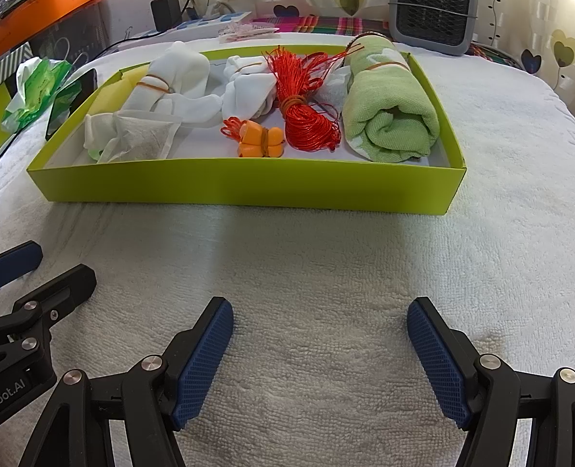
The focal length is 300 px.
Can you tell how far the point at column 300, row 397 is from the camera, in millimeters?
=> Looks like 98 millimeters.
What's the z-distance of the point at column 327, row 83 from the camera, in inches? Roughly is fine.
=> 7 inches from the camera.
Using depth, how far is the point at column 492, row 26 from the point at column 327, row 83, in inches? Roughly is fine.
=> Approximately 19 inches.
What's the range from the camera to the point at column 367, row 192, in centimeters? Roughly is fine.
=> The camera is 13 centimeters from the point at column 367, row 192.
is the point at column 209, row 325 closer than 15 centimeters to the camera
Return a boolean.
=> true
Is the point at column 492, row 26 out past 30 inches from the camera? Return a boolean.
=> false
